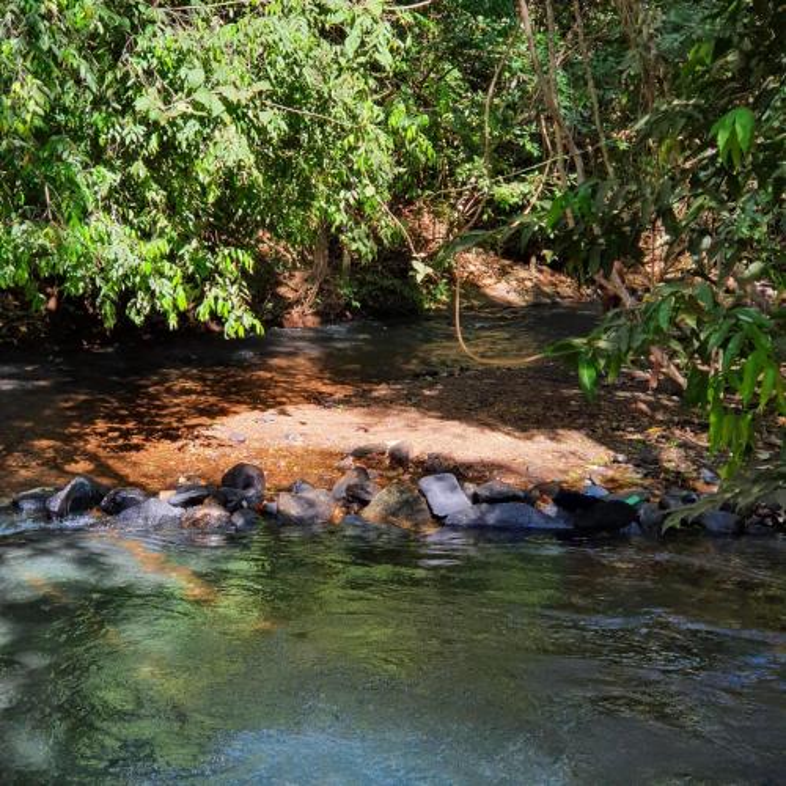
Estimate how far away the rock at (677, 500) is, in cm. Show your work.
Edges: (661, 501), (697, 494)
Physical size ≈ 27.9 cm
Size in the image = sqrt((697 - 661)^2 + (501 - 494)^2) = 37 px
Focal length ≈ 1070 px
Depth = focal length * physical size / size in the image = 1070 * 27.9 / 37 = 806.8 cm
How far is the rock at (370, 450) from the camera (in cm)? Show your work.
Edges: (348, 453), (388, 447)
Physical size ≈ 35.3 cm
Size in the image = sqrt((388 - 348)^2 + (453 - 447)^2) = 40 px
Depth = focal length * physical size / size in the image = 1070 * 35.3 / 40 = 944.3 cm
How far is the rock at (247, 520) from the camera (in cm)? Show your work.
Edges: (230, 520), (261, 520)
Physical size ≈ 22.2 cm
Size in the image = 261 - 230 = 31 px
Depth = focal length * physical size / size in the image = 1070 * 22.2 / 31 = 766.3 cm
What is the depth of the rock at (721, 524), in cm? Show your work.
Edges: (697, 520), (740, 520)
Physical size ≈ 31.4 cm
Size in the image = 740 - 697 = 43 px
Depth = focal length * physical size / size in the image = 1070 * 31.4 / 43 = 781.3 cm
